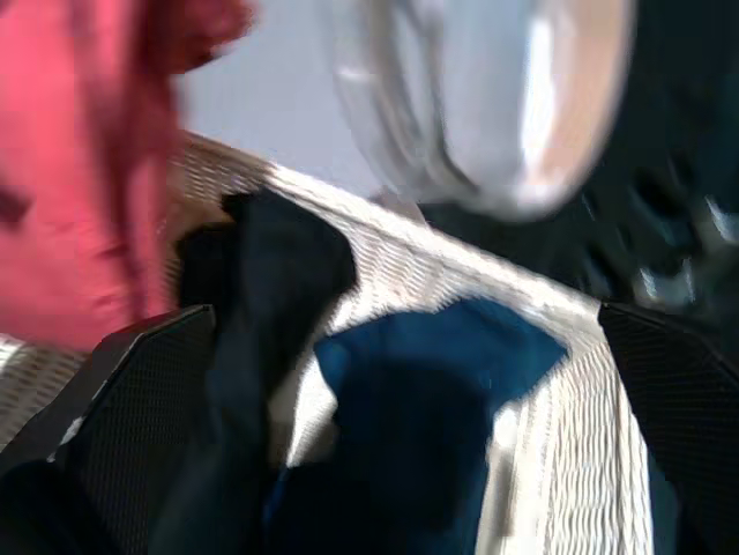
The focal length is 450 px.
> How far is pixel column 206, row 518 from where the picture was taken in inches?
Roughly 9.3 inches from the viewpoint.
> How far is pixel column 671, row 343 located from pixel column 112, row 415 in inches?
I get 3.7 inches.
> Can you tell how far pixel column 620, row 354 is from the camera in inches?
Roughly 4.0 inches from the viewpoint.
> What's the length of the vector from pixel column 620, row 354 to pixel column 664, row 364 in inches?
Around 0.7 inches.
